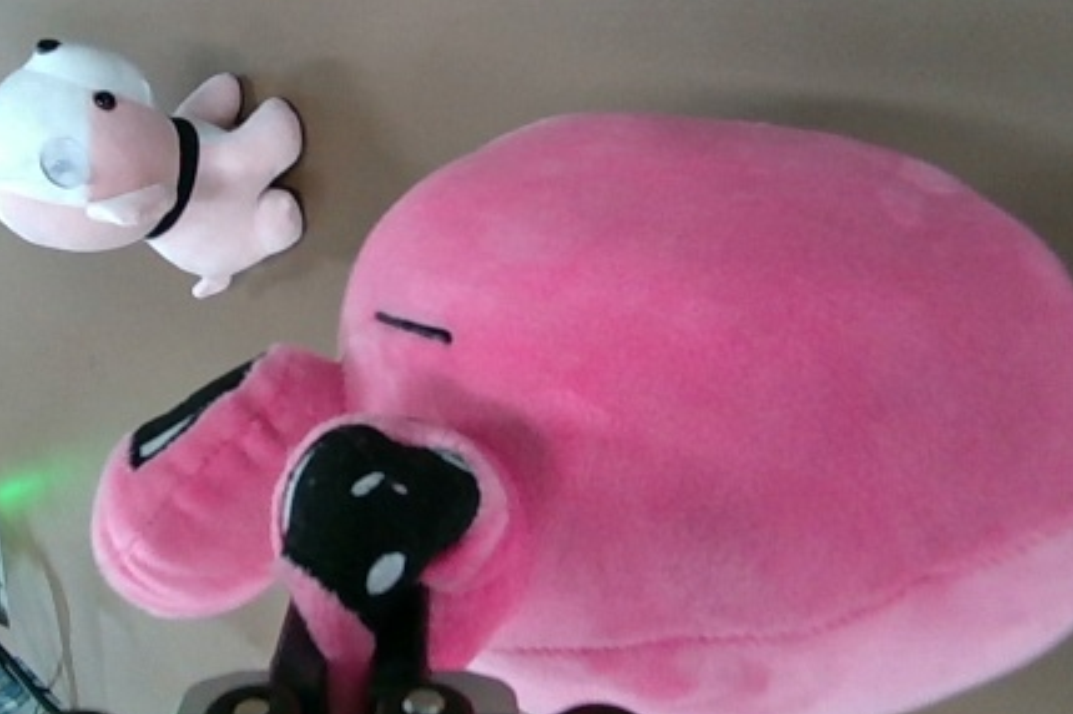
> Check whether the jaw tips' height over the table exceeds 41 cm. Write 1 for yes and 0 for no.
0
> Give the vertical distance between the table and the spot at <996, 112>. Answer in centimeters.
0.0 cm
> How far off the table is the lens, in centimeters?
37.5 cm
